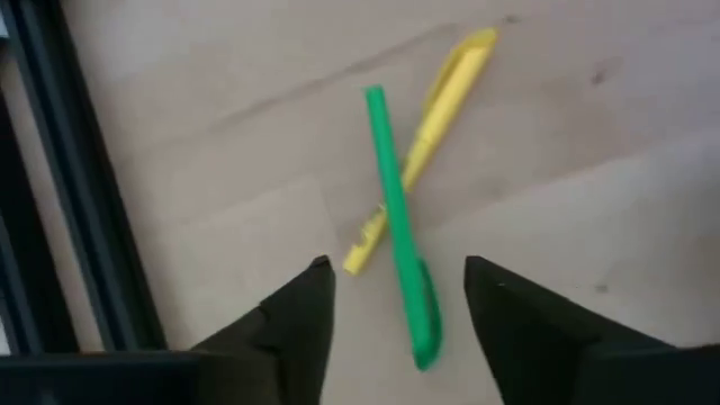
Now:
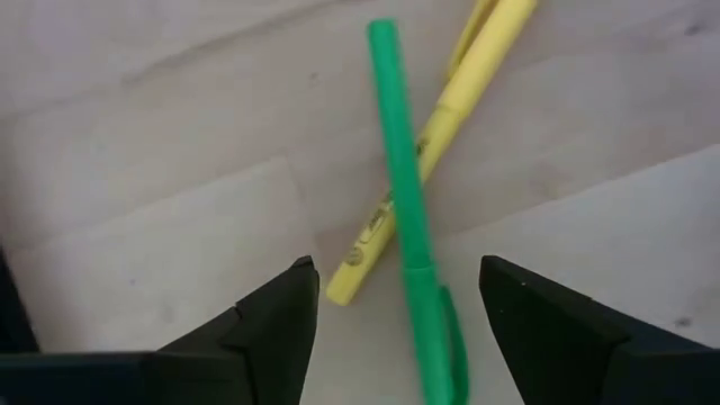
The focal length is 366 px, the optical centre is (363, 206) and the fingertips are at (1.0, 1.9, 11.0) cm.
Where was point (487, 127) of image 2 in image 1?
[452, 151]
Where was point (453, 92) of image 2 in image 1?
[426, 130]
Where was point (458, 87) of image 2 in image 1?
[429, 126]
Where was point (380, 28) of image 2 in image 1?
[374, 92]
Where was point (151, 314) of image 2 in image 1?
[228, 282]
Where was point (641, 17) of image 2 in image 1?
[559, 72]
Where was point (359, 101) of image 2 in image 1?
[363, 136]
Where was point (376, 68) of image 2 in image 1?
[371, 118]
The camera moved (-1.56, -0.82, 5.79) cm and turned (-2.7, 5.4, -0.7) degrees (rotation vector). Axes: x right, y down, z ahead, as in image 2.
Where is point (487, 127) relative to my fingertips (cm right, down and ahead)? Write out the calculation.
In image 1: (452, 151)
Lens distortion: small
With the camera's turn undone = (452, 151) rotated by (2.7, -5.4, 0.7) degrees = (417, 135)
Parallax in x = 417 − 487 = -70 px
Pixels from centre = 417 − 363 = 54 px
Depth = (focal length × move right − pixels from centre × move ahead) ÷ parallax = (366 × (-1.56) − 54 × 5.79) ÷ (-70) = (-570.96 − 312.66) ÷ (-70) = -883.62 ÷ (-70) = 12.6 cm
Right of the camera = (x − centre x) × depth ÷ focal length = (487 − 363) × 12.6 ÷ 366 = 4.3 cm
Down from the camera = (y − centre y) × depth ÷ focal length = (127 − 206) × 12.6 ÷ 366 = -2.7 cm
From the fingertips = (right, down, depth) − fingertips = (4.3, -2.7, 12.6) − (1.0, 1.9, 11.0) = (3.3, -4.6, 1.6) cm
Is that point where the fingertips would close? no
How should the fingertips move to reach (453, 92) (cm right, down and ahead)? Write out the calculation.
In image 1: (426, 130)
Lens distortion: small
With the camera's turn undone = (426, 130) rotated by (2.7, -5.4, 0.7) degrees = (392, 113)
Parallax in x = 392 − 453 = -61 px
Pixels from centre = 392 − 363 = 29 px
Depth = (focal length × move right − pixels from centre × move ahead) ÷ parallax = (366 × (-1.56) − 29 × 5.79) ÷ (-61) = (-570.96 − 167.91) ÷ (-61) = -738.87 ÷ (-61) = 12.1 cm
Right of the camera = (x − centre x) × depth ÷ focal length = (453 − 363) × 12.1 ÷ 366 = 3.0 cm
Down from the camera = (y − centre y) × depth ÷ focal length = (92 − 206) × 12.1 ÷ 366 = -3.8 cm
From the fingertips = (right, down, depth) − fingertips = (3.0, -3.8, 12.1) − (1.0, 1.9, 11.0) = (2.0, -5.7, 1.1) cm
Is that point where the fingertips would close? no
